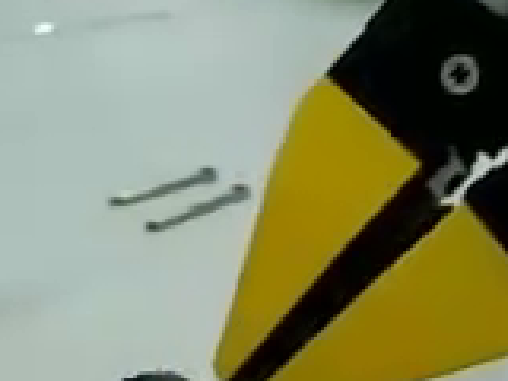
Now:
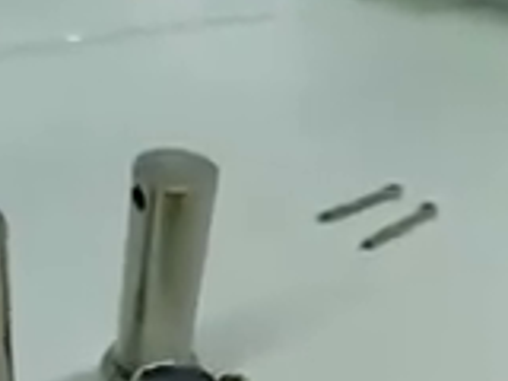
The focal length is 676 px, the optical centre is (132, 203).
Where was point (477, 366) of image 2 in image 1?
hidden
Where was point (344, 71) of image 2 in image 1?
[219, 63]
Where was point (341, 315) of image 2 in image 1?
[97, 292]
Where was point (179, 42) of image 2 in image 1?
[56, 44]
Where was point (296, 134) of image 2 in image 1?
[134, 124]
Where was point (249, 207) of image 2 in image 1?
[48, 193]
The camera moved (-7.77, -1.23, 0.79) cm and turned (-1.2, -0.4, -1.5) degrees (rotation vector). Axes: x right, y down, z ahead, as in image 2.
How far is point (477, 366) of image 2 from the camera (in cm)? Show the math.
In image 1: hidden, so can't triangulate
Estimated depth ≈ 18.8 cm
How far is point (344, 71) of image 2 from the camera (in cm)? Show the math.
In image 1: (219, 63)
Lens distortion: too large to triangulate
Estimated depth ≈ 42.9 cm
